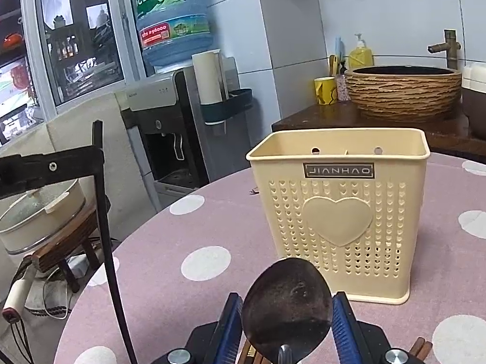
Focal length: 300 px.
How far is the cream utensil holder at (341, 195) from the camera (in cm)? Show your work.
Physical size: about 13.0 cm
Opposite edges: (261, 200), (419, 218)
Size in the image = sqrt((419 - 261)^2 + (218 - 200)^2) = 159 px
Depth = focal length * physical size / size in the image = 300 * 13.0 / 159 = 24.5 cm
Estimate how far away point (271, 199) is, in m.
0.249
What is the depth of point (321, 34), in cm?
107.1
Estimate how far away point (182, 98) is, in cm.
81.3
